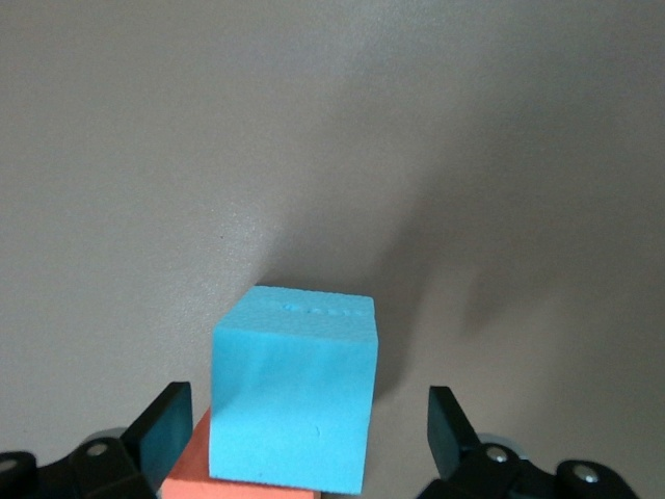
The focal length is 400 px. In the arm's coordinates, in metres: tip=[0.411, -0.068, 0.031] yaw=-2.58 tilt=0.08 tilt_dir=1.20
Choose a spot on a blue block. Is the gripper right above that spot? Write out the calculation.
Blue block: at (293, 399)
Spot straight below the gripper: (310, 406)
Gap right in the picture ≈ -0.003 m
Gap up in the picture ≈ 0.012 m
Picture right, in the arm's axes = (cos(yaw), sin(yaw)) = (cos(-2.58), sin(-2.58)) = (-0.846, -0.533)
Picture up, in the arm's axes = (-sin(yaw), cos(yaw)) = (0.533, -0.846)
Move = gap right × picture right + gap up × picture up = -0.003 × (-0.846, -0.533) + 0.012 × (0.533, -0.846) = (0.009, -0.009) m
Target = tip + move = (0.411, -0.068) + (0.009, -0.009) = (0.420, -0.077) m
Length of the move = √(0.009² + (-0.009)²) = 0.013 m
Lined up (within 0.02 m)? 0.013 < 0.02, so yes
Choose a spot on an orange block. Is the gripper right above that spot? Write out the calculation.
Orange block: at (192, 473)
Spot straight below the gripper: (310, 406)
Gap right in the picture ≈ -0.046 m
Gap up in the picture ≈ -0.023 m
Picture right, in the arm's axes = (cos(yaw), sin(yaw)) = (cos(-2.58), sin(-2.58)) = (-0.846, -0.533)
Picture up, in the arm's axes = (-sin(yaw), cos(yaw)) = (0.533, -0.846)
Move = gap right × picture right + gap up × picture up = -0.046 × (-0.846, -0.533) + (-0.023) × (0.533, -0.846) = (0.027, 0.044) m
Target = tip + move = (0.411, -0.068) + (0.027, 0.044) = (0.438, -0.024) m
Length of the move = √(0.027² + 0.044²) = 0.052 m
Lined up (within 0.02 m)? 0.052 ≥ 0.02, so no
